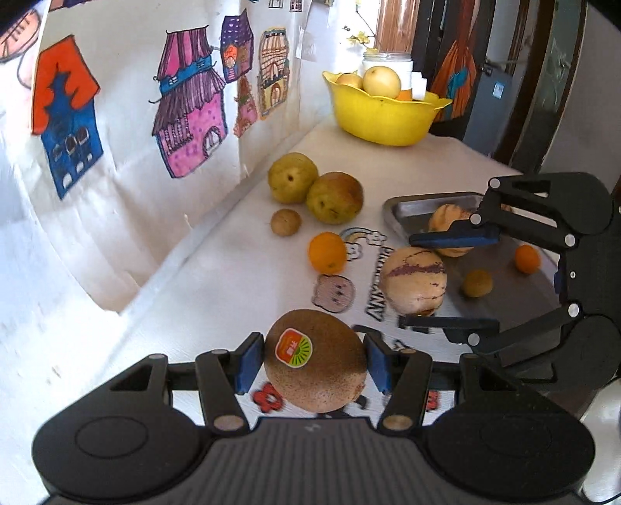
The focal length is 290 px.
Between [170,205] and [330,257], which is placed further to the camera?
[330,257]

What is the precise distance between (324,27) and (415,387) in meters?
0.502

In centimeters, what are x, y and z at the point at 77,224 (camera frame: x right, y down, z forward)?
(-12.8, -2.4, 11.6)

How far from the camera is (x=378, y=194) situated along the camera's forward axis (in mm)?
339

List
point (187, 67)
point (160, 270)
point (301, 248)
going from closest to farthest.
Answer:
point (187, 67), point (160, 270), point (301, 248)

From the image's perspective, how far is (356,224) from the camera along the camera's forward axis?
29.5cm

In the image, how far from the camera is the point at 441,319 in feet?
0.516

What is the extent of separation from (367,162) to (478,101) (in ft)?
5.075

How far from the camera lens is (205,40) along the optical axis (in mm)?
148

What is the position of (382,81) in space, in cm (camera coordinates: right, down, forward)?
(9.4, -25.6, 32.5)

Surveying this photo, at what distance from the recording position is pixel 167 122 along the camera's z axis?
0.157m

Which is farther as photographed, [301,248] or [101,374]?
[301,248]

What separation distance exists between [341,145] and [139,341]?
39.0 cm

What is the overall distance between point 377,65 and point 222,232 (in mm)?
334

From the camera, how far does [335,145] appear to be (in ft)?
1.389

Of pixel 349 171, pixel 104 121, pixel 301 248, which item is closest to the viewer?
pixel 104 121

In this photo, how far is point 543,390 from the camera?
0.352 ft

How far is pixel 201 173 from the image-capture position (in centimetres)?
20.9

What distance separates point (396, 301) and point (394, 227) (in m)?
0.125

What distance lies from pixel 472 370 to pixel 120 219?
0.191 m

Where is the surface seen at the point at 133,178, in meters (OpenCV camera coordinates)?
(-0.112, -0.057, 0.148)

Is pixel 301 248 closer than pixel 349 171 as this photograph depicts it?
Yes

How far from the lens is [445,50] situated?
0.640 meters
